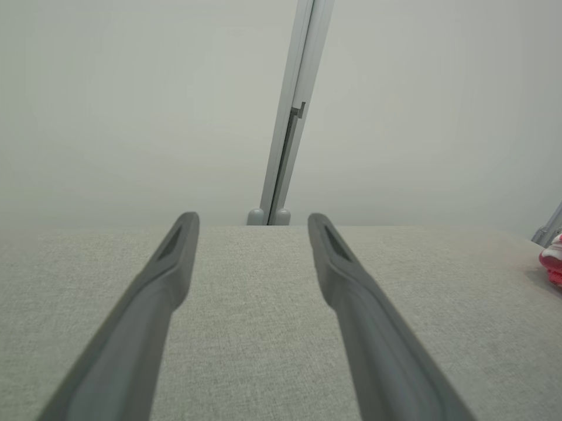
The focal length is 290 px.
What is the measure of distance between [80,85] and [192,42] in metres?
0.22

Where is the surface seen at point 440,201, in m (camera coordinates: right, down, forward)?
(0.463, -0.027, 0.859)

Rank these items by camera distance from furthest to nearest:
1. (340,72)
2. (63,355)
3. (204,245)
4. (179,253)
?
(340,72) → (204,245) → (63,355) → (179,253)

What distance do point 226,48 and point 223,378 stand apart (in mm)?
535

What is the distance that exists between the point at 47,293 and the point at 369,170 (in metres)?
0.69

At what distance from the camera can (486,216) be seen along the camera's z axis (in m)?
0.94

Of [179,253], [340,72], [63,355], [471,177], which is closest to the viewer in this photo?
[179,253]

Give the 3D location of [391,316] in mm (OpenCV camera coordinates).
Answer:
(25, 25, 68)

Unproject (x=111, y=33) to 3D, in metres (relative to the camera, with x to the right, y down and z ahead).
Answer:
(-0.291, -0.305, 0.457)

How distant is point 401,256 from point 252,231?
19.7cm

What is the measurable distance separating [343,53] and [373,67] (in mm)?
77

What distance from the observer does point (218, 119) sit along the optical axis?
1.897ft

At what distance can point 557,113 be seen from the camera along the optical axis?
0.81 metres

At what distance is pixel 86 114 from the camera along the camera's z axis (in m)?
0.51

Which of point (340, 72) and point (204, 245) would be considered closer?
point (204, 245)

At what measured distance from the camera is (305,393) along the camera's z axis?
0.20 metres

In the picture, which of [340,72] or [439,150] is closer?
[340,72]

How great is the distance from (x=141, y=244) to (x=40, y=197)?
0.41m

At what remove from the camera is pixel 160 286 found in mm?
72

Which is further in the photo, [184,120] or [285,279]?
[184,120]

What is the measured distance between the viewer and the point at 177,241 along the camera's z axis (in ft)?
0.28

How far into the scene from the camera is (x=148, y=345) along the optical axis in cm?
6.3

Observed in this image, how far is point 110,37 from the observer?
46.0 cm
